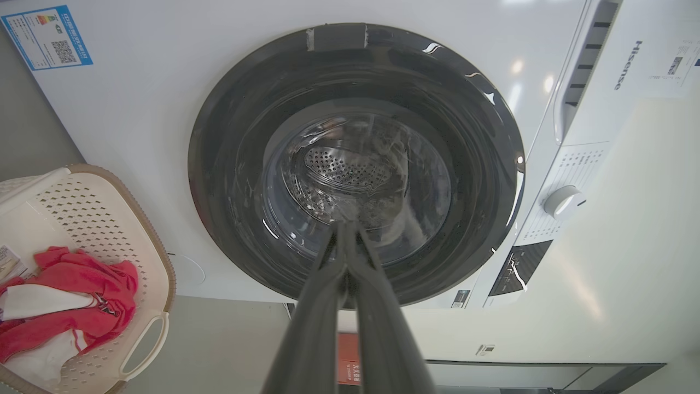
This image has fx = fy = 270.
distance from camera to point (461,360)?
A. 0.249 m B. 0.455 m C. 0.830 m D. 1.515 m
C. 0.830 m
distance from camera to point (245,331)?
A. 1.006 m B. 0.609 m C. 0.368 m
A. 1.006 m
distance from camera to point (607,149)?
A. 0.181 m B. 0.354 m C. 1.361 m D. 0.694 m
B. 0.354 m
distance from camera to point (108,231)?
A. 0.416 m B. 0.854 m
A. 0.416 m
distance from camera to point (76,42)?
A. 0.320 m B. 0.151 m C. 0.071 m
A. 0.320 m
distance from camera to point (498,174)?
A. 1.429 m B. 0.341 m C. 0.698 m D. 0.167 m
B. 0.341 m
